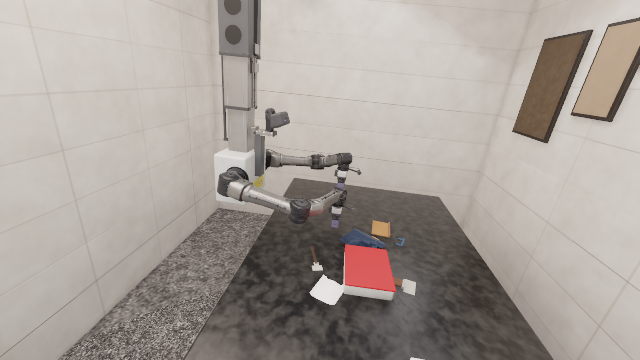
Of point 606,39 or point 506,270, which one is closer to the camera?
point 606,39

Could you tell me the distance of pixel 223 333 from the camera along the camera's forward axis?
3.090ft

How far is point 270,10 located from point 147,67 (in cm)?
130.0

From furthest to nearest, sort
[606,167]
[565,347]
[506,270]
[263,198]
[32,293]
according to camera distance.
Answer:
[506,270], [565,347], [606,167], [32,293], [263,198]

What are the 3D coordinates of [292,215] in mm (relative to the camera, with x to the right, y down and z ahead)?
(-128, 165, 1256)

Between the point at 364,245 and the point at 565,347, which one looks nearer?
the point at 364,245

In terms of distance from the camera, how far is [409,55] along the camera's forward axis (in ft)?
8.595

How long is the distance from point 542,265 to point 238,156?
2.172 m

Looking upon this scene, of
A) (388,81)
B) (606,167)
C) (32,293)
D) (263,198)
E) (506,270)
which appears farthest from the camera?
(388,81)

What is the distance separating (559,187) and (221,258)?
9.079ft

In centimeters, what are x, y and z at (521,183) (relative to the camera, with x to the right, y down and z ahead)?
(166.7, 2.9, 223.9)

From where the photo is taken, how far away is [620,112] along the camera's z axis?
1.495 metres

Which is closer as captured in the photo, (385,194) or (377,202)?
(377,202)

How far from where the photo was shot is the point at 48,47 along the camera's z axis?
4.414 ft

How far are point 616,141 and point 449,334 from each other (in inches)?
58.11

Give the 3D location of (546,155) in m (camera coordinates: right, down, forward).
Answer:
(1.676, -0.181, 2.002)

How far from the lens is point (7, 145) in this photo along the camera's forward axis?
1234 mm

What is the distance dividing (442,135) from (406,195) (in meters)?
1.011

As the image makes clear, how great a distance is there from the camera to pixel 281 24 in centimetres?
265.9

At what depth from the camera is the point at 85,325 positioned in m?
1.763

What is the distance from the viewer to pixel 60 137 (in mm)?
1457

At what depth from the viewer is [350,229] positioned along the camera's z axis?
65.60 inches

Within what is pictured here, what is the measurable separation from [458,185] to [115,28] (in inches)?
128.85
